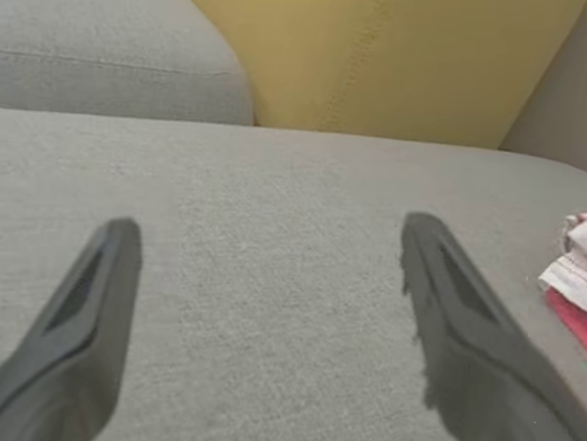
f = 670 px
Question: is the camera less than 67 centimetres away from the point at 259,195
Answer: Yes

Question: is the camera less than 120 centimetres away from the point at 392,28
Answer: Yes

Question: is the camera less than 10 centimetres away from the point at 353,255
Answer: No

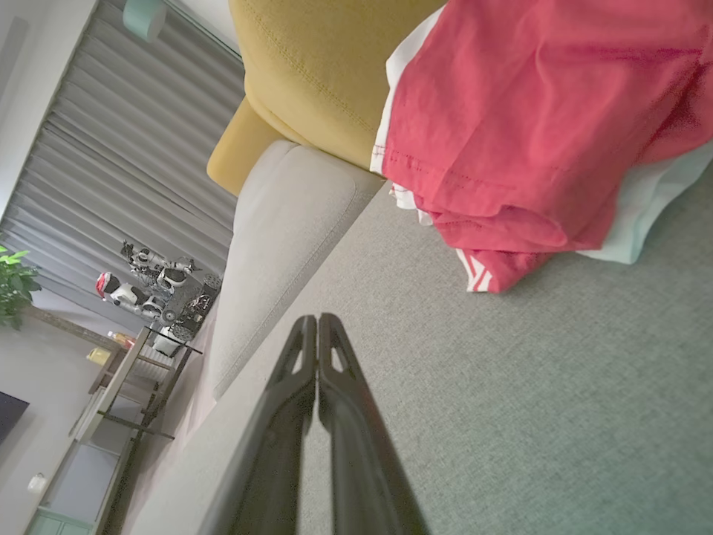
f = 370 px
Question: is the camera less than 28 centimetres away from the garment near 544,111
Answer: Yes

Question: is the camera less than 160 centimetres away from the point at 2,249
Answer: No

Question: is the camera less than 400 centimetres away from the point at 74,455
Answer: Yes

